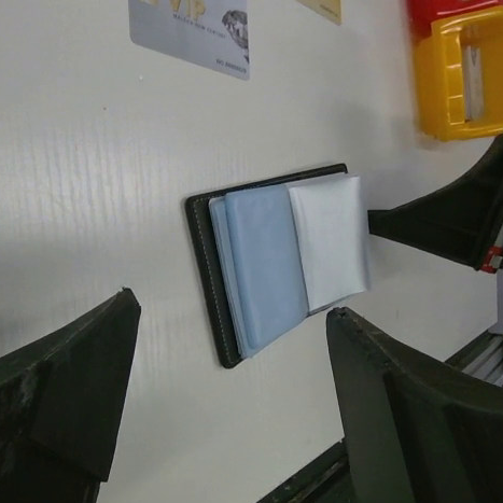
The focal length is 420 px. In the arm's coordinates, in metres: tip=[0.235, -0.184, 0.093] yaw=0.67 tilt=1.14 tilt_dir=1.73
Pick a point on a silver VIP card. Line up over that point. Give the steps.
Silver VIP card: pixel (205, 32)
Going straight down, the gripper lands at: (117, 307)
Gap right in the image ≈ 0.050 m
Gap up in the image ≈ 0.156 m
Image right, in the arm's axes = (cos(yaw), sin(yaw)) = (cos(0.67), sin(0.67)) = (0.784, 0.621)
Image up, in the arm's axes = (-sin(yaw), cos(yaw)) = (-0.621, 0.784)
Move = gap right * image right + gap up * image up = 0.050 * (0.784, 0.621) + 0.156 * (-0.621, 0.784) = (-0.058, 0.153) m
New position = tip + move = (0.235, -0.184) + (-0.058, 0.153) = (0.177, -0.031) m
Distance to move = sqrt((-0.058)^2 + 0.153^2) = 0.164 m
Already lined up (within 0.02 m)? 0.164 >= 0.02, so no
